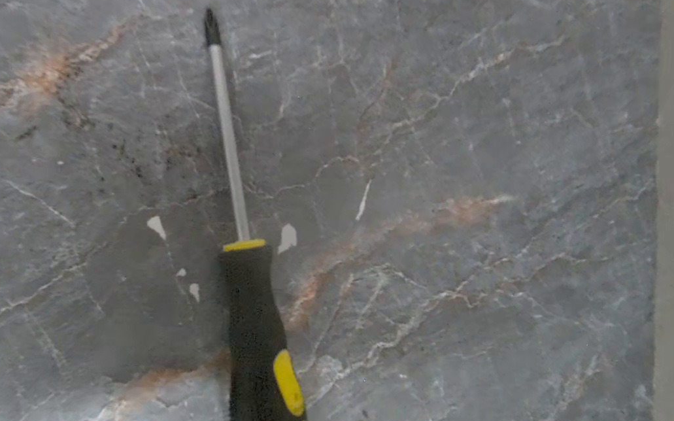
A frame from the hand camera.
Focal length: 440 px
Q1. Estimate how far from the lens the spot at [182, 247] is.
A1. The picture puts the spot at [182, 247] at a depth of 141 mm.

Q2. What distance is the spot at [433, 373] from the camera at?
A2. The camera is separated from the spot at [433, 373] by 188 mm.

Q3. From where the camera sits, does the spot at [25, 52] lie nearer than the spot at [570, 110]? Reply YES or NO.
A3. YES.

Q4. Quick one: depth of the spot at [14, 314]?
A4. The distance from the camera to the spot at [14, 314] is 114 mm.

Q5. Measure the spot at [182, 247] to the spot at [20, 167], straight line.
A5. The distance separating the spot at [182, 247] and the spot at [20, 167] is roughly 56 mm.

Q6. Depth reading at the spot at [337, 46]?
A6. The spot at [337, 46] is at a depth of 174 mm.

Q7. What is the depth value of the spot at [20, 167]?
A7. The estimated depth of the spot at [20, 167] from the camera is 118 mm.

